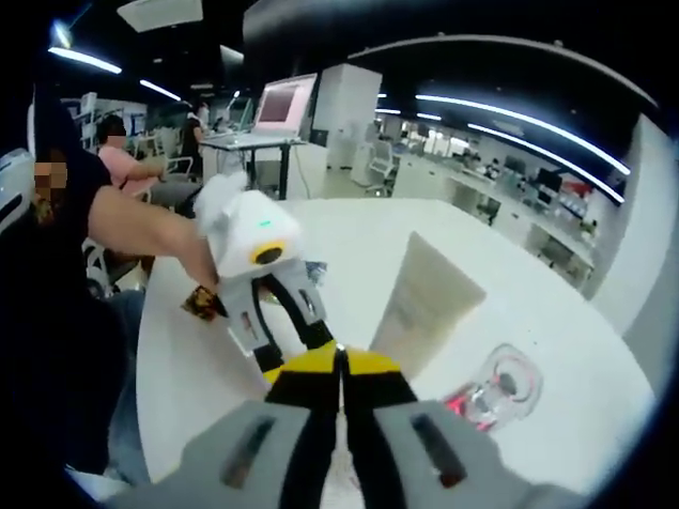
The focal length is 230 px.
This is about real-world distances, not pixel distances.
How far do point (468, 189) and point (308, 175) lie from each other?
207.7 cm

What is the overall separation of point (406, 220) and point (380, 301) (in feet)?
1.37

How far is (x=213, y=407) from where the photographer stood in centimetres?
16.9

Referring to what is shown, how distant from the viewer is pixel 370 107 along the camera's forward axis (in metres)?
4.03

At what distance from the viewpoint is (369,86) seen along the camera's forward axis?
378.4cm

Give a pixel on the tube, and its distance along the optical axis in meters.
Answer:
(426, 296), 0.113 meters

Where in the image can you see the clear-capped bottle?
[502,387]

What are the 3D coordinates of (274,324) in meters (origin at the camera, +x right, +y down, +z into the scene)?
(-0.089, 0.096, 0.288)

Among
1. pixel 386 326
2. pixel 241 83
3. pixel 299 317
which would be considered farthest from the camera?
pixel 241 83

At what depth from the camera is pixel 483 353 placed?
0.28 m

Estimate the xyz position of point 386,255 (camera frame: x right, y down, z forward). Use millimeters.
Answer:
(105, 1, 495)

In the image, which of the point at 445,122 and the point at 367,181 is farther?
the point at 445,122

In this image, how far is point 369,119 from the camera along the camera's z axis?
13.602 ft

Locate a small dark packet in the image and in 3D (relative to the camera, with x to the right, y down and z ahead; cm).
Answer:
(201,302), at (-20.5, 7.1, 28.5)

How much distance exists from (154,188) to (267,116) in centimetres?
96.7

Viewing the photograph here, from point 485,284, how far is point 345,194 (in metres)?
3.10

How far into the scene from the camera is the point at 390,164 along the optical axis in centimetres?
315.7

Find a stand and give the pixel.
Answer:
(253, 140)

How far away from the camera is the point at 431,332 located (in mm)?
111

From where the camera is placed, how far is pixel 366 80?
145.79 inches
